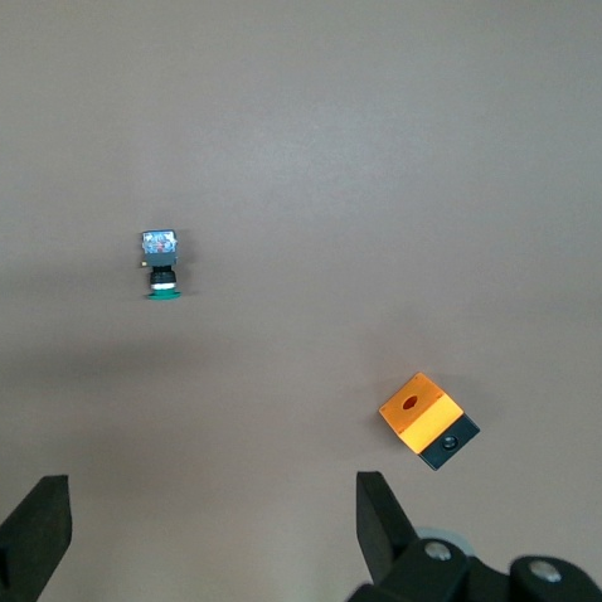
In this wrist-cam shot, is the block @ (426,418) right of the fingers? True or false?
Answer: True
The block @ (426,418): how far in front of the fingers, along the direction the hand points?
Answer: 14.5 in
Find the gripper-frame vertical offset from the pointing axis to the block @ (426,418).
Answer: Down by 4.4 in
